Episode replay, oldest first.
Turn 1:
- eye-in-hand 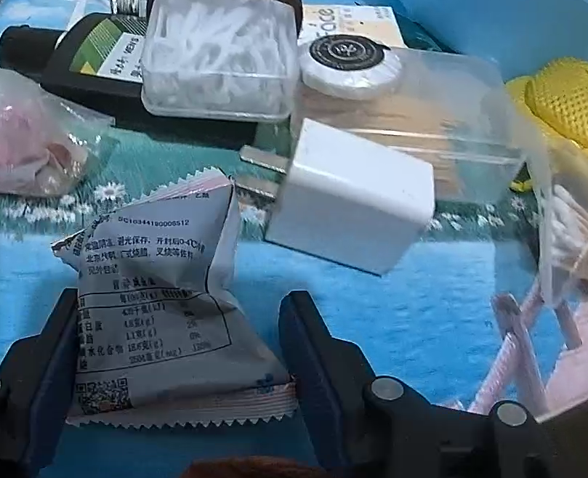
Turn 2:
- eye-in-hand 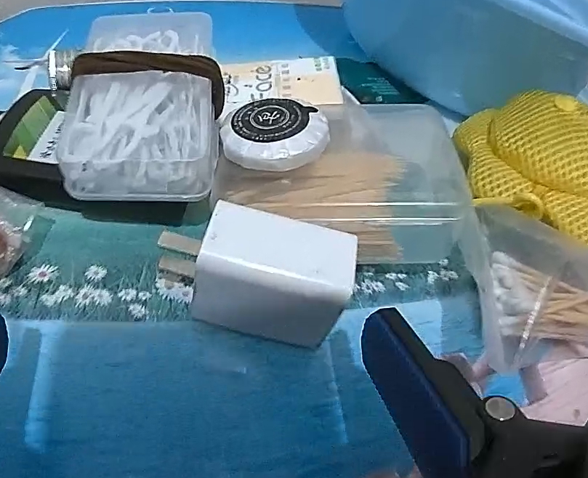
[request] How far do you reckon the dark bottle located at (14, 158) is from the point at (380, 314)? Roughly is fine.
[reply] About 6 inches.
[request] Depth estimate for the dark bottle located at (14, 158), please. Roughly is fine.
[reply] About 6 inches from the camera.
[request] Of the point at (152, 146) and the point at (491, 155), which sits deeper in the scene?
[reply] The point at (491, 155) is farther.
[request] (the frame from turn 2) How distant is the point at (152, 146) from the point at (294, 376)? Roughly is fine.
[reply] Close to 4 inches.
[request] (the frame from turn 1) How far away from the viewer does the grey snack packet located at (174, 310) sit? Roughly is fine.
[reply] Maybe 4 inches.
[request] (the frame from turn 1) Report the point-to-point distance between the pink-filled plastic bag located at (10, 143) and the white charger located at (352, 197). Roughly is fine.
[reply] ~4 inches
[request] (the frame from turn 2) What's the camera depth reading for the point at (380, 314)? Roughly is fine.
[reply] About 4 inches.
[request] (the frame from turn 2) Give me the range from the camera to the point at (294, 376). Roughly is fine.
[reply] I'd say 6 inches.
